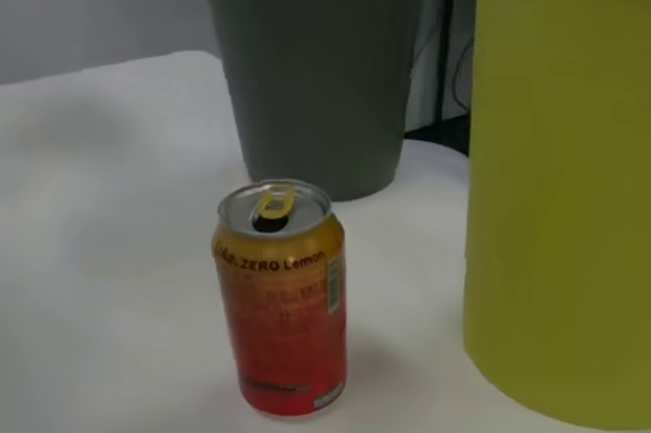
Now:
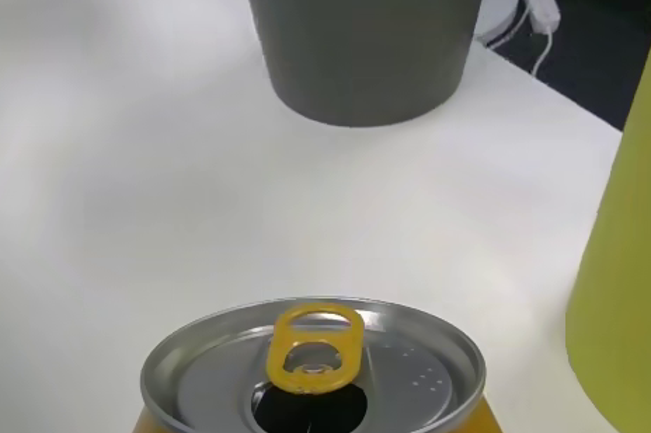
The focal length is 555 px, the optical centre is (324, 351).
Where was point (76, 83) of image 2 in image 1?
[92, 174]
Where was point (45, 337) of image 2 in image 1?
[40, 328]
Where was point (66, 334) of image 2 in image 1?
[58, 327]
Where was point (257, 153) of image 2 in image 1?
hidden
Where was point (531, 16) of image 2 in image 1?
hidden
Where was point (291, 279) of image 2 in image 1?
hidden
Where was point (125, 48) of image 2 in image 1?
[135, 154]
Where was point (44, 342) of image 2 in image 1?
[38, 332]
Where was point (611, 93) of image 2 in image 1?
hidden
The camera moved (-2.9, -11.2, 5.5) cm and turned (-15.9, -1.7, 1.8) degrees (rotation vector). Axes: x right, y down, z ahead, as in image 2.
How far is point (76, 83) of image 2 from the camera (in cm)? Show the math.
In image 1: (92, 174)
Lens distortion: small
Corrected for the turn = (92, 174) rotated by (15.9, 1.7, -1.8) degrees = (72, -5)
Disparity in y = -5 − 83 = -88 px
Pixels from centre = -5 − 351 = -356 px
Depth = (focal length × move down − pixels from centre × move ahead) ÷ disparity = (555 × (-11.2) − (-356) × 5.5) ÷ (-88) = (-6216 − (-1958)) ÷ (-88) = -4258 ÷ (-88) = 48.4 cm
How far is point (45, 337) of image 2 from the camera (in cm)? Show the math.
In image 1: (40, 328)
Lens distortion: small
Corrected for the turn = (40, 328) rotated by (15.9, 1.7, -1.8) degrees = (44, 179)
Disparity in y = 179 − 337 = -158 px
Pixels from centre = 179 − 351 = -172 px
Depth = (focal length × move down − pixels from centre × move ahead) ÷ disparity = (555 × (-11.2) − (-172) × 5.5) ÷ (-158) = (-6216 − (-946)) ÷ (-158) = -5270 ÷ (-158) = 33.4 cm
